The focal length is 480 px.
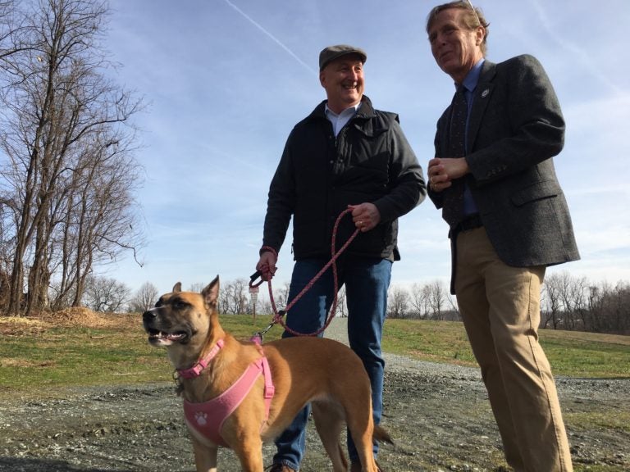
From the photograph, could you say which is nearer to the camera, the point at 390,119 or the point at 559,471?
the point at 559,471

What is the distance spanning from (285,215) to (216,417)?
7.05ft

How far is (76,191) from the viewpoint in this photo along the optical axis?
26.3 m

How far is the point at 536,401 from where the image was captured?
9.34 feet

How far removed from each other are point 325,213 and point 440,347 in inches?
924

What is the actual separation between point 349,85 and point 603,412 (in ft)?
22.2

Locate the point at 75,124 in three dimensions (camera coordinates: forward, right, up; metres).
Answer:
(24.28, -12.06, 5.63)

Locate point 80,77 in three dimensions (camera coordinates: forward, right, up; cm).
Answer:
(2350, -1139, 772)

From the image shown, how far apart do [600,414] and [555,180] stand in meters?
5.96

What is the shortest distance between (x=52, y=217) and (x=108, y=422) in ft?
75.3

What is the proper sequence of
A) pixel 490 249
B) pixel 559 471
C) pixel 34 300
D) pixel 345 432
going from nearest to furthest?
pixel 559 471, pixel 490 249, pixel 345 432, pixel 34 300

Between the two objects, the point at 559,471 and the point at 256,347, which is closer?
the point at 559,471

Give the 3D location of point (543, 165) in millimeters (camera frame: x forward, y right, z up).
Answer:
(3182, 1505, 462)

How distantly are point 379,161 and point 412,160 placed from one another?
0.39 m

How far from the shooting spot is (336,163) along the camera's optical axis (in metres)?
4.46

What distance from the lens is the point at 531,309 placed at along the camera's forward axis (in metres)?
3.03

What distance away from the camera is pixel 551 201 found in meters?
3.13

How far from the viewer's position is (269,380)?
3.74m

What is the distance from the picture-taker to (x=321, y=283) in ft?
14.8

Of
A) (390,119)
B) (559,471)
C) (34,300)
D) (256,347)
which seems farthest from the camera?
(34,300)

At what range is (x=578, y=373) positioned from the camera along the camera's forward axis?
18.2 m

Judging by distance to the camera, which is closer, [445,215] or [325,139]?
[445,215]

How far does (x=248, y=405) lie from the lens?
11.6ft
